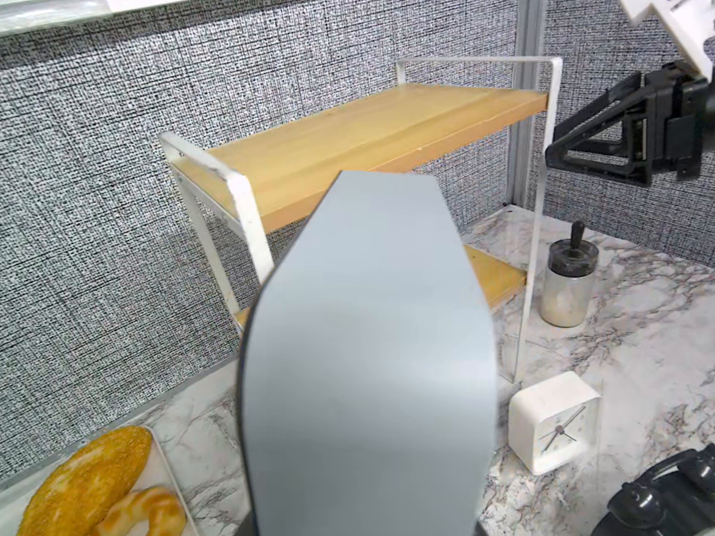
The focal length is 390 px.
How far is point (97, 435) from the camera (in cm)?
59.7
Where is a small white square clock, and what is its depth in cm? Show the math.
Pixel: (554, 409)
Edge pixels: (509, 443), (600, 399)
Span in pixels = sqrt((600 - 509)^2 + (443 - 399)^2) = 101 px
Real span: about 10.1 cm
Depth = focal length * real span / span in pixels = 390 * 10.1 / 101 = 39.0 cm
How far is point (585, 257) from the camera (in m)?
0.524
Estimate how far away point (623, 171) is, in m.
0.306
